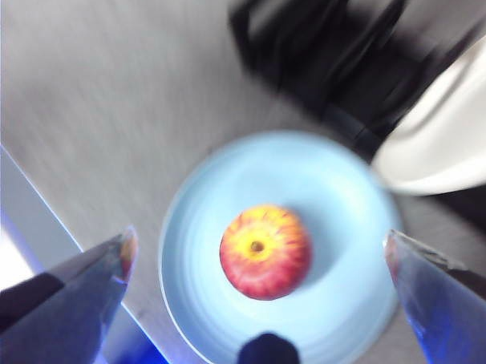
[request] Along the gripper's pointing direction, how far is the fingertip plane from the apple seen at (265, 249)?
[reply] The apple seen at (265, 249): 9.5 cm.
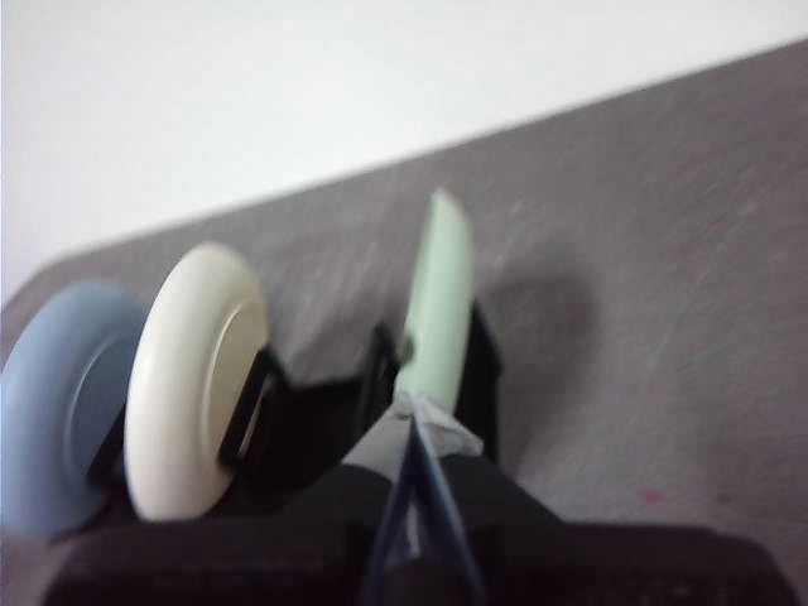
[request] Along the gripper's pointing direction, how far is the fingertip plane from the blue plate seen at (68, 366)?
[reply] The blue plate seen at (68, 366): 24.5 cm.
